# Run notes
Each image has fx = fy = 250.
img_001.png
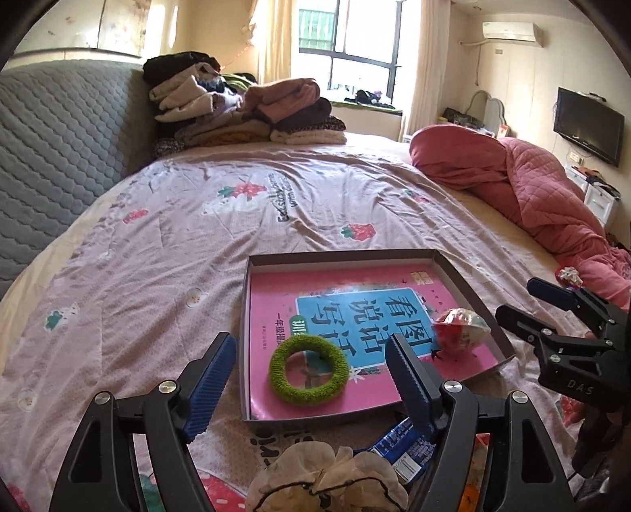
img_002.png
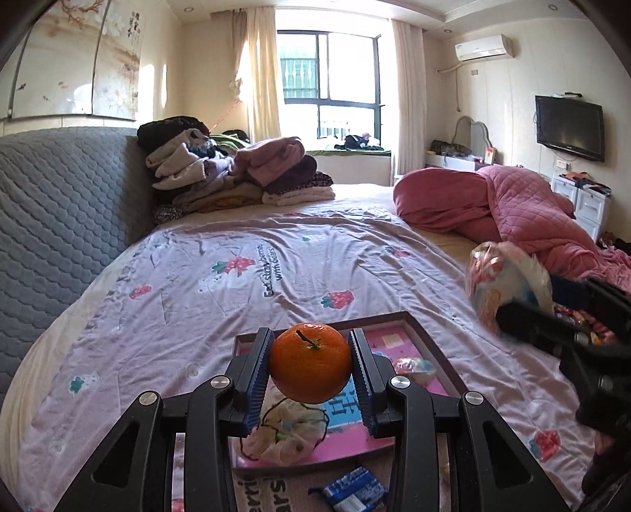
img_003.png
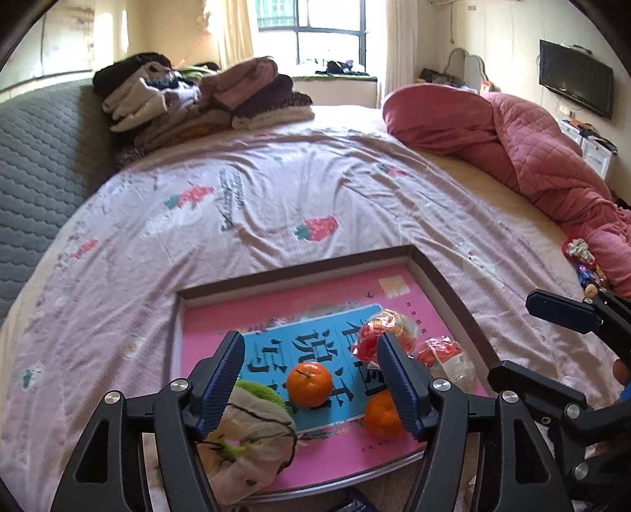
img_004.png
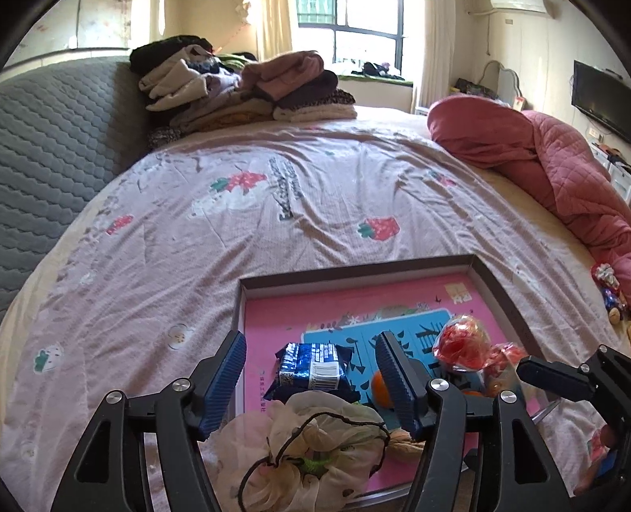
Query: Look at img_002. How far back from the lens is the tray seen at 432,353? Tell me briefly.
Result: The depth is 33.8 centimetres.
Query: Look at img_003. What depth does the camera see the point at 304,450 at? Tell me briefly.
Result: It's about 15.6 centimetres away.
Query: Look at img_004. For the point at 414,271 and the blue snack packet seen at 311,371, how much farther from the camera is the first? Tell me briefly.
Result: by 12.0 centimetres
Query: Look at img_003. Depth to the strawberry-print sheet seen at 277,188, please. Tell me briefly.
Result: 48.2 centimetres from the camera.
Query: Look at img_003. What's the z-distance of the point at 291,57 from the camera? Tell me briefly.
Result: 242.3 centimetres from the camera.
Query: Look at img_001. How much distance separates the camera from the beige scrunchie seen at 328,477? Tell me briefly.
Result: The beige scrunchie seen at 328,477 sits about 10.8 centimetres away.
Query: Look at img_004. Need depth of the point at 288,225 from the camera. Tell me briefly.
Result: Roughly 37.3 centimetres from the viewpoint.
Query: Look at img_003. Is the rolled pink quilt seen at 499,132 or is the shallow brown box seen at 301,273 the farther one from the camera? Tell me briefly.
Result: The farther one is the rolled pink quilt.
